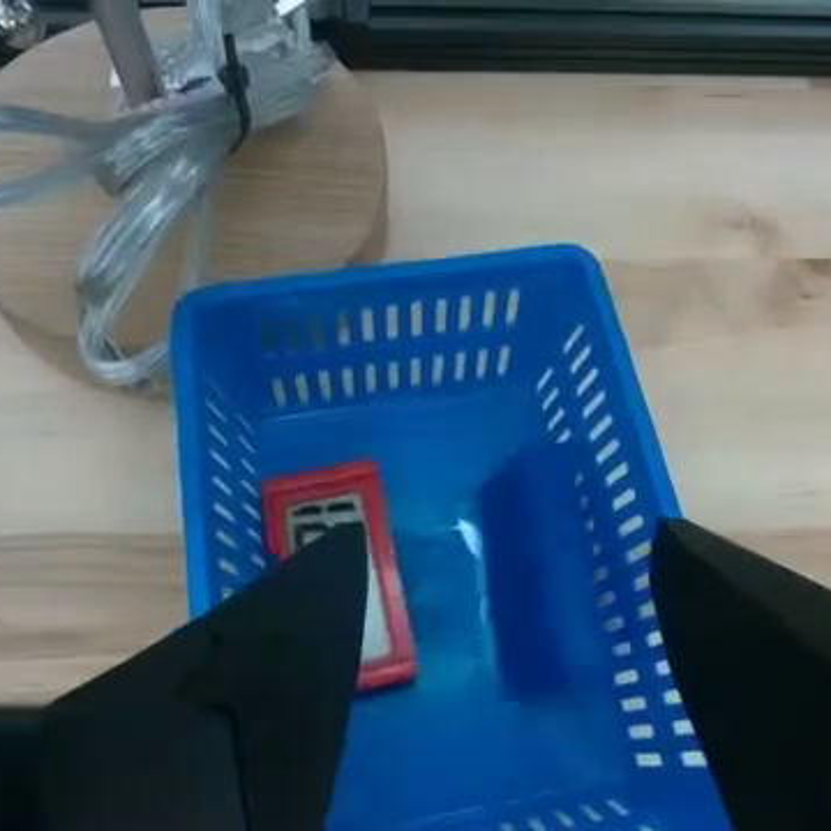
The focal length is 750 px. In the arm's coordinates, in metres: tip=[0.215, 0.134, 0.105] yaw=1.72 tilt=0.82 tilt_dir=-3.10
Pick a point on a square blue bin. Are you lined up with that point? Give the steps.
Square blue bin: at (437, 368)
Spot straight below the gripper: (441, 670)
Gap right in the image ≈ -0.004 m
Gap up in the image ≈ 0.089 m
Image right, in the arm's axes = (cos(yaw), sin(yaw)) = (cos(1.72), sin(1.72)) = (-0.149, 0.989)
Image up, in the arm's axes = (-sin(yaw), cos(yaw)) = (-0.989, -0.149)
Move = gap right × image right + gap up × image up = -0.004 × (-0.149, 0.989) + 0.089 × (-0.989, -0.149) = (-0.087, -0.017) m
New position = tip + move = (0.215, 0.134) + (-0.087, -0.017) = (0.128, 0.117) m
Length of the move = √((-0.087)² + (-0.017)²) = 0.089 m
Lined up (within 0.02 m)? 0.089 ≥ 0.02, so no
